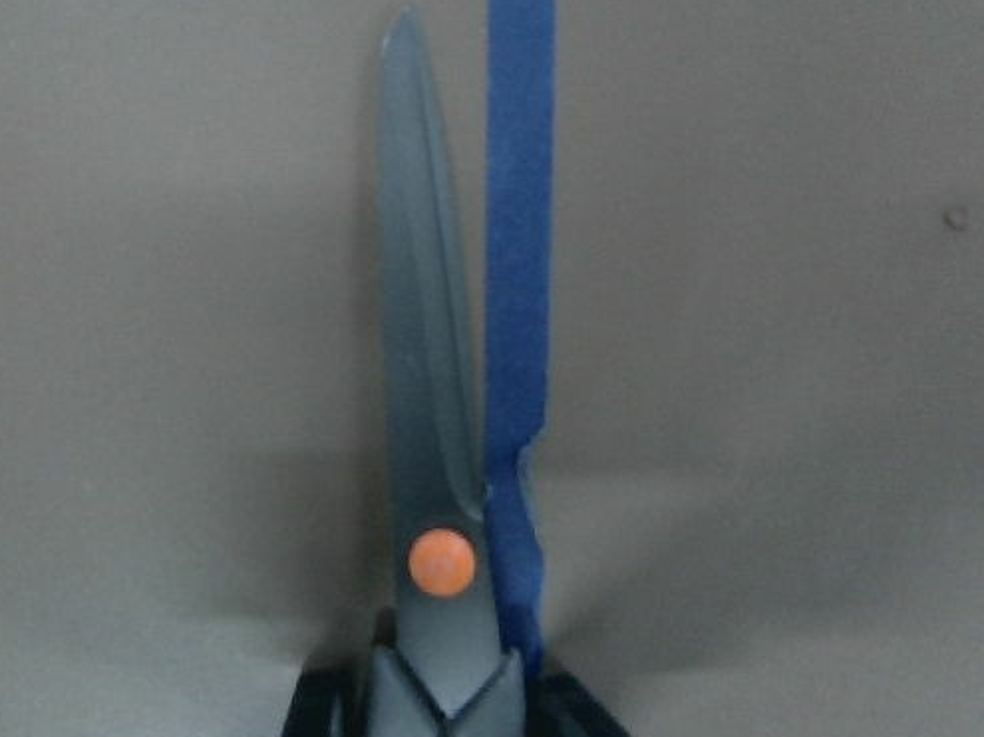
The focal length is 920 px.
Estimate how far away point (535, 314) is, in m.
0.141
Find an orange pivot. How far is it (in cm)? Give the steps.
Location: (440, 559)
Edge pixels: (408, 563), (476, 563)
Span in the image = 476 - 408 = 68 px
True span ≈ 1.0 cm
Depth = focal length × true span / span in the image = 920 × 1.0 / 68 = 13.5 cm
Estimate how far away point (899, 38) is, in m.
0.134
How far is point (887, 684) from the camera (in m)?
0.147
